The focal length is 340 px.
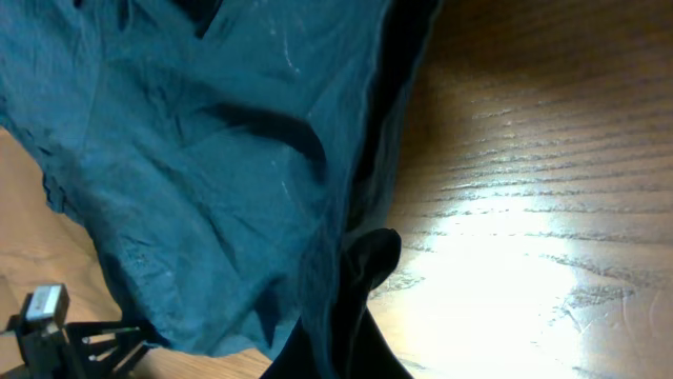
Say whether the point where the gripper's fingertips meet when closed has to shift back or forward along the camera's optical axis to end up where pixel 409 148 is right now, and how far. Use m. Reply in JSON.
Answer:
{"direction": "forward", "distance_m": 0.067}

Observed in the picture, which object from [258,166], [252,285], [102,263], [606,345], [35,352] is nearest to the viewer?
[606,345]

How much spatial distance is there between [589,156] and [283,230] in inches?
6.56

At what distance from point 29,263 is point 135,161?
0.511m

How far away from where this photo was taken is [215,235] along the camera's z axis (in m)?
0.268

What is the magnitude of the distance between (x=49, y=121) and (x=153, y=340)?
26.1 cm

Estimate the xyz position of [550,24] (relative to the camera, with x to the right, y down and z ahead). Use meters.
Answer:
(0.077, -0.058, 0.120)

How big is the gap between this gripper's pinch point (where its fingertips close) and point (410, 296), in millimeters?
105

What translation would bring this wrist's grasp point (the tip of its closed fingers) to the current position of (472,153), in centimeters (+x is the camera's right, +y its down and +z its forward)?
(6.0, -5.0, 5.2)

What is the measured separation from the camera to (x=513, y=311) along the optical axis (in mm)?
158

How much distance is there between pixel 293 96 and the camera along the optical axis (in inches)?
7.41

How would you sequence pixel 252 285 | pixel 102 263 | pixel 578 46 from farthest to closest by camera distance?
1. pixel 102 263
2. pixel 252 285
3. pixel 578 46

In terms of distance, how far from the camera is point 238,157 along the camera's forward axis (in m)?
0.226

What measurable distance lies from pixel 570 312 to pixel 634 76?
0.096 meters

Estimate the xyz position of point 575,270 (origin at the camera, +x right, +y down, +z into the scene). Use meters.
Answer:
(0.100, 0.034, 0.139)

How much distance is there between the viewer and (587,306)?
0.141 metres

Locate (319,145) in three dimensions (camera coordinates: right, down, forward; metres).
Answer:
(-0.008, -0.023, 0.188)

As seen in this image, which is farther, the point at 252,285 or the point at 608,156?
the point at 252,285

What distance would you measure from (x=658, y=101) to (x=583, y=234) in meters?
0.052

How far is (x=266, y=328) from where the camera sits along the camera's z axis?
262 mm

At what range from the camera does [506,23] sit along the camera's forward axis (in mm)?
127

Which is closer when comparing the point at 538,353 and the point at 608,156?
the point at 608,156

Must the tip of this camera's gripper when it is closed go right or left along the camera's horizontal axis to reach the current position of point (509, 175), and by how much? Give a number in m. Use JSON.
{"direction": "right", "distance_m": 0.074}

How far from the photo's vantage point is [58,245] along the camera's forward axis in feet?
1.601

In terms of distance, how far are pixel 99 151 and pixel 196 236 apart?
13.7 cm

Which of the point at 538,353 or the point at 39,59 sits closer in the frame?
the point at 538,353

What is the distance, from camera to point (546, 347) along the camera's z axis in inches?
6.10
